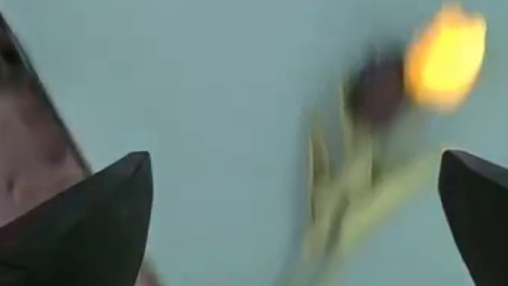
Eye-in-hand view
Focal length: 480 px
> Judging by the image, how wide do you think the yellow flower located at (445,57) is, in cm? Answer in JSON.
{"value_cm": 4.0}
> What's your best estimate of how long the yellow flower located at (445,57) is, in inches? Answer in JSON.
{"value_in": 2.4}
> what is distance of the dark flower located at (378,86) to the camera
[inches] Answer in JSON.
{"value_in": 11.4}
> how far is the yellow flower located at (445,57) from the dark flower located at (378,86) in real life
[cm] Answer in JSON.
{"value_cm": 4.6}
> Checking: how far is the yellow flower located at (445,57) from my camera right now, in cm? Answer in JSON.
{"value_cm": 25.9}
